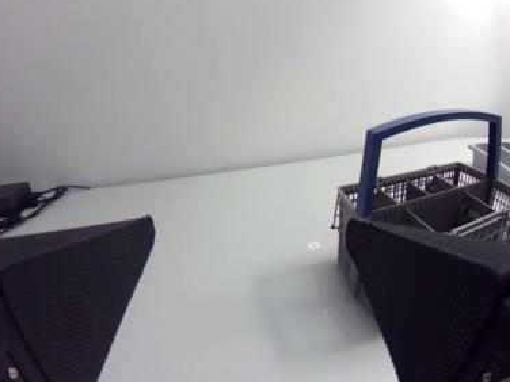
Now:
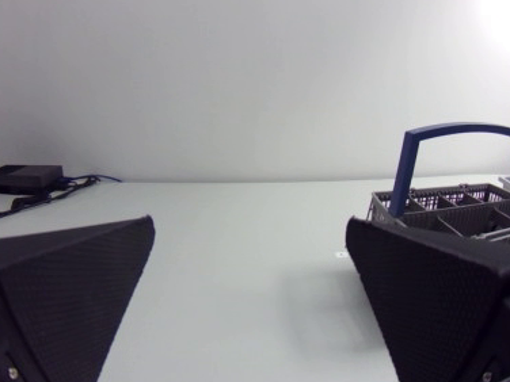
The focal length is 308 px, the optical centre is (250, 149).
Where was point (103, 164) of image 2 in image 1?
[68, 174]
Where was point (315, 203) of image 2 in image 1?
[283, 190]
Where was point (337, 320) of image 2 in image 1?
[316, 317]
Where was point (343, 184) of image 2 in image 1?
[311, 164]
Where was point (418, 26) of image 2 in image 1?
out of view
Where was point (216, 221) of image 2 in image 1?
[187, 222]
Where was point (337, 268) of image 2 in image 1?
[312, 262]
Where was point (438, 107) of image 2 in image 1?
[400, 79]
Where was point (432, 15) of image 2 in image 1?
out of view
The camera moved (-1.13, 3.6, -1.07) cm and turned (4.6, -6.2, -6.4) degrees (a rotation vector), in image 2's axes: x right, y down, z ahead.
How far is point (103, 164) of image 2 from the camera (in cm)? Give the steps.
In image 1: (68, 174)
Lens distortion: too large to triangulate
Depth by eye ≈ 80.5 cm
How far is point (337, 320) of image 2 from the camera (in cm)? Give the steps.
In image 1: (316, 317)
Lens distortion: too large to triangulate
Depth by eye ≈ 29.6 cm
